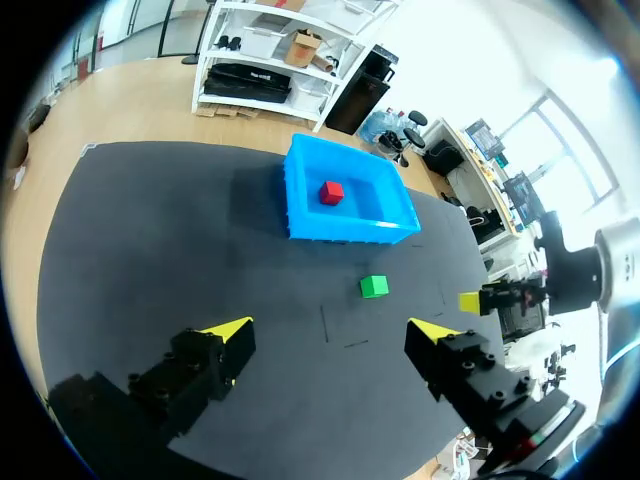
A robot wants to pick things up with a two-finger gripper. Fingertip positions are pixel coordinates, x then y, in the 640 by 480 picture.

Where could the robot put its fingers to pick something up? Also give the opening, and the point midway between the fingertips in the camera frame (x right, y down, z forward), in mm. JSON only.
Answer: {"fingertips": [[370, 273], [378, 304]], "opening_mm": 52, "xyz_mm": [71, 71, 328]}

